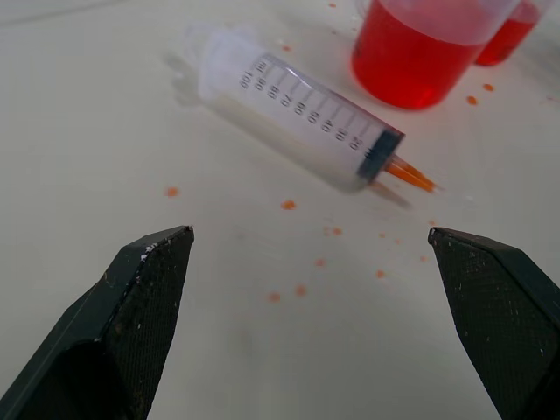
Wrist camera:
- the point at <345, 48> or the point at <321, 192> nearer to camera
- The point at <321, 192>.
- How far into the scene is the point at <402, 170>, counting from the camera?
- It's roughly 20.7 cm from the lens.
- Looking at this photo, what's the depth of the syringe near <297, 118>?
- Around 20.6 cm.
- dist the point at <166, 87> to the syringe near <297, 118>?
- About 8.3 cm.
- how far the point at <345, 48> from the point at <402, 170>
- It's about 12.7 cm.
